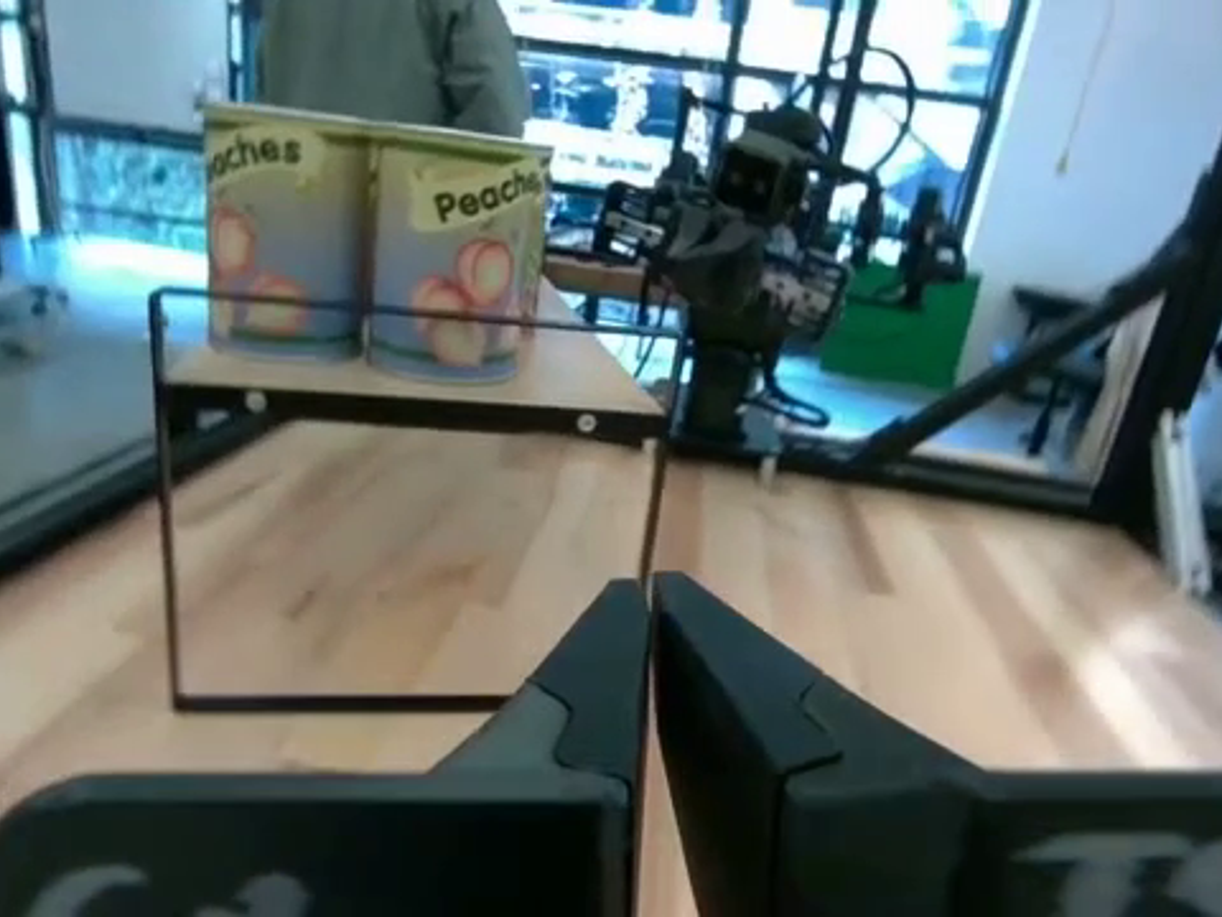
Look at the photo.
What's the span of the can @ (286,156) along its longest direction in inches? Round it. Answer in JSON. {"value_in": 4}
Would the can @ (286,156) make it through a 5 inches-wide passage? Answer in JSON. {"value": true}
